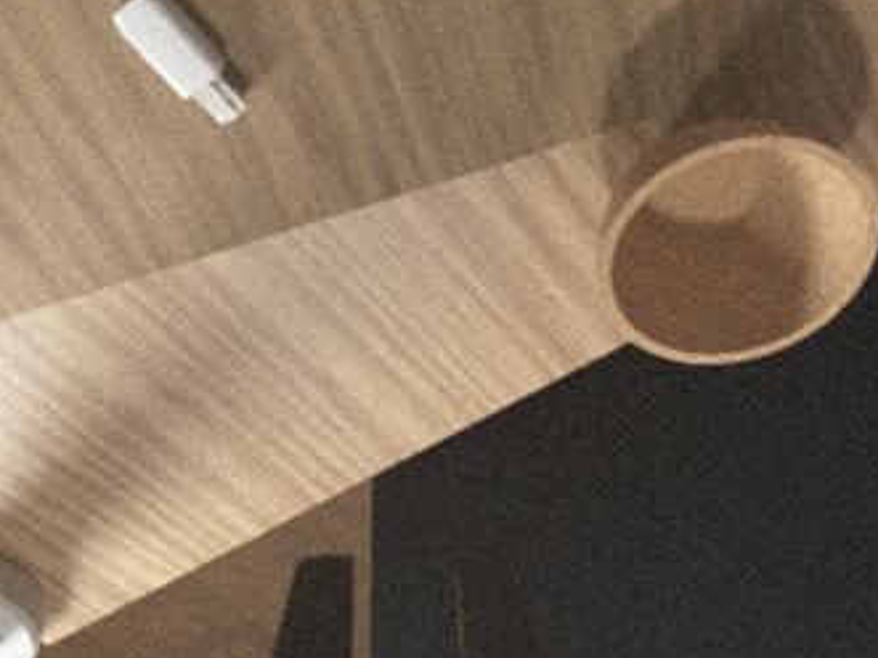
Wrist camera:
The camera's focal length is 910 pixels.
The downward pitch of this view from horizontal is 50°.
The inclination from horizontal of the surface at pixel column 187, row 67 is 0°.
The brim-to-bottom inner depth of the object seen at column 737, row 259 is 4 cm.
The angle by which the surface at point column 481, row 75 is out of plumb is 90°.
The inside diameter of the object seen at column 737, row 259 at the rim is 8 cm.
